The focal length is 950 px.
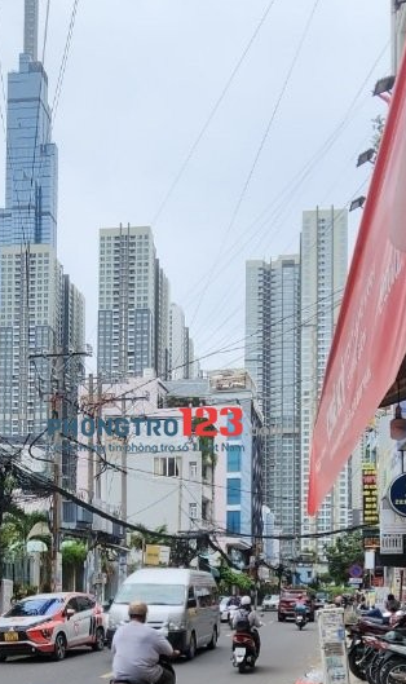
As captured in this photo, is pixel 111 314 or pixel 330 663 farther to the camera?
pixel 111 314

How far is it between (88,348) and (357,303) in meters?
29.6

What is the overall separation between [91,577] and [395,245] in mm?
37102

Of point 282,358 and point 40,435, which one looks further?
point 282,358

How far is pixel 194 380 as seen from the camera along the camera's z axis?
69870mm

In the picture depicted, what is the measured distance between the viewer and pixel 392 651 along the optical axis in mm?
11240

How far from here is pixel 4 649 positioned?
20301mm

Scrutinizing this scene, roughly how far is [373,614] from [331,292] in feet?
29.5

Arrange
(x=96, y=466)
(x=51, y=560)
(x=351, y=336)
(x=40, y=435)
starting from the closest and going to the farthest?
(x=351, y=336) < (x=40, y=435) < (x=51, y=560) < (x=96, y=466)

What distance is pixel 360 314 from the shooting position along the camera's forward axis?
128 inches

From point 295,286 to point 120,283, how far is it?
8352 mm

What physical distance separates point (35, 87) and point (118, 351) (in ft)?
72.5

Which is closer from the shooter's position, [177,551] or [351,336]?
[351,336]

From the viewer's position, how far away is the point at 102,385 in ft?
120

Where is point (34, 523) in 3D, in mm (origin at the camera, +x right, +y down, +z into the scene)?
(-5616, 6026, 31003)

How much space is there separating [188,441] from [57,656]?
45.0 ft

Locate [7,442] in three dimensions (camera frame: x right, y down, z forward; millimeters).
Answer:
(-5465, 2815, 26107)

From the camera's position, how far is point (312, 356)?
105 ft

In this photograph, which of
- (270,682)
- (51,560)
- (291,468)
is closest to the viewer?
(270,682)

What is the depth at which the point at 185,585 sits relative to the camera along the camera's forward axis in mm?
20949

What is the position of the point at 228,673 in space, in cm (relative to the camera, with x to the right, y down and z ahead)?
(48, 628, 1762)

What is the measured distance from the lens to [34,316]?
101ft

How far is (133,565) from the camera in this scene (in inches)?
1957
